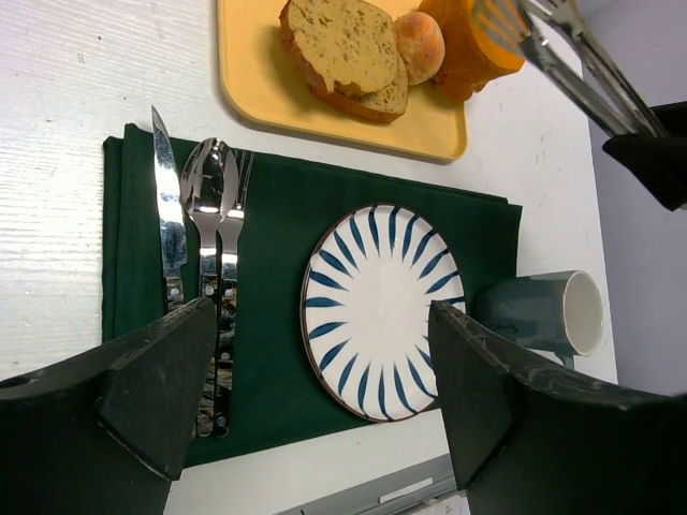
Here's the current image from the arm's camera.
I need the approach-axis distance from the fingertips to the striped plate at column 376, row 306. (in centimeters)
13.9 cm.
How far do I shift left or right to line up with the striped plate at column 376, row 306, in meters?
0.043 m to the right.
